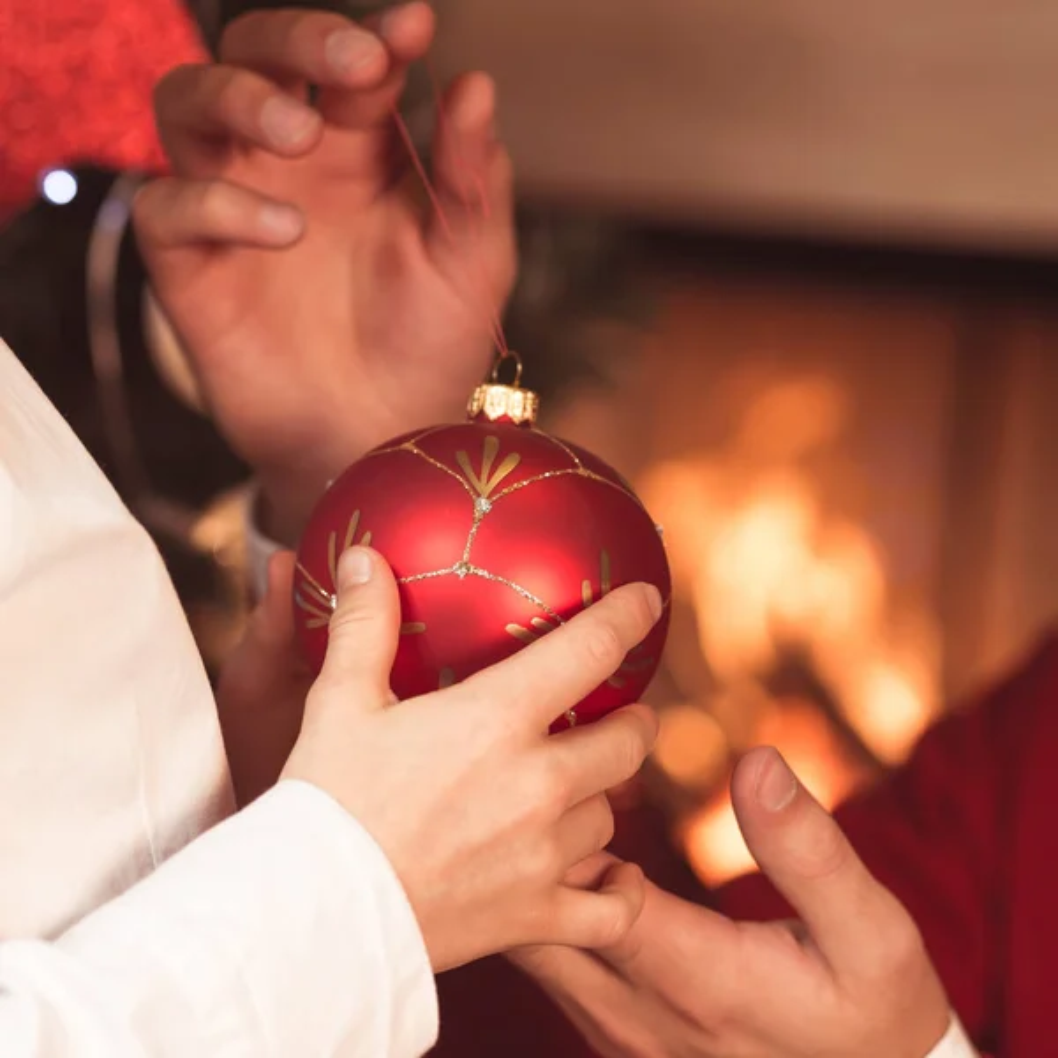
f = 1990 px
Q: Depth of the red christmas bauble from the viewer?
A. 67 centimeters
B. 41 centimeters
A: B. 41 centimeters
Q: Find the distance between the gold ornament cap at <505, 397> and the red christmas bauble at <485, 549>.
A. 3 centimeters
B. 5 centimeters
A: B. 5 centimeters
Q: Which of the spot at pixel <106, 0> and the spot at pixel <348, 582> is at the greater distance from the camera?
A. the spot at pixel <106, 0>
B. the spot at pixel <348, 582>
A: A. the spot at pixel <106, 0>
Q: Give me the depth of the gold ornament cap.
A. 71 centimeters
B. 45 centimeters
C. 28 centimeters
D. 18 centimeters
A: B. 45 centimeters
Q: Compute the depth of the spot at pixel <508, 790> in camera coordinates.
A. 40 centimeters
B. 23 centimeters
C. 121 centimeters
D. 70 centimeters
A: A. 40 centimeters
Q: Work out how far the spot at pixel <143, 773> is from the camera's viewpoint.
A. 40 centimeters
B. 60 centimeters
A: A. 40 centimeters
